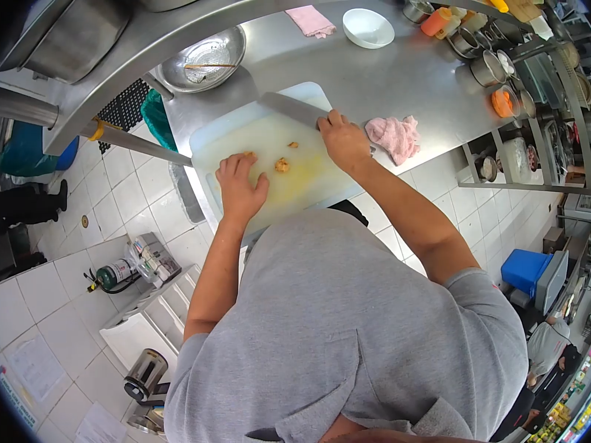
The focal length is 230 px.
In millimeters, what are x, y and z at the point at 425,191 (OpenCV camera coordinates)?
(990, -232, 1526)

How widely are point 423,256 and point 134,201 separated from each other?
1757 mm

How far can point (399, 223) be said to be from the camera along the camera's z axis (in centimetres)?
40.8

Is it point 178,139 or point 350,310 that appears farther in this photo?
point 178,139

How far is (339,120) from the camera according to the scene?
0.462m

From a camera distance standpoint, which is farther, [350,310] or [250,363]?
[350,310]

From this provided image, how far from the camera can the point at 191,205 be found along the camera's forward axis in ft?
3.247

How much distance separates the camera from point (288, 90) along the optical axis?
1.761 ft

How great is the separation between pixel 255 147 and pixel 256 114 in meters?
0.092

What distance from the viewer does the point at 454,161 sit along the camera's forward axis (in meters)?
1.438

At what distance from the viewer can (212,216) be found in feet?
1.947

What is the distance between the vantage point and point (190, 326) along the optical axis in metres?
0.370

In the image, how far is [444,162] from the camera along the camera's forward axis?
1443 mm

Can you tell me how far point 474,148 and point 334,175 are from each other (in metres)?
1.405

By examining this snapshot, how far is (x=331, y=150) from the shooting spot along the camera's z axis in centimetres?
47.8

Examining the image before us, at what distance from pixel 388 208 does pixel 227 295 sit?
1.182 feet

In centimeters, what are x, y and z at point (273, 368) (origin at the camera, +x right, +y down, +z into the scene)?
(-2.4, 14.3, 18.6)

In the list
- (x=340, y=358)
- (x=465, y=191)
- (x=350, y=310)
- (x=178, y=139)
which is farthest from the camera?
(x=465, y=191)

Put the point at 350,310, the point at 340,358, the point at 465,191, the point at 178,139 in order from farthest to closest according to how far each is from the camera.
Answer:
the point at 465,191 → the point at 178,139 → the point at 350,310 → the point at 340,358

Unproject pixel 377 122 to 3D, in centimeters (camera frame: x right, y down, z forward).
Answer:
(22.7, -27.6, 56.1)

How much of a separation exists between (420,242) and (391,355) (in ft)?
0.825

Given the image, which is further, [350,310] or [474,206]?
[474,206]

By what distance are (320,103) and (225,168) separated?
0.298 meters
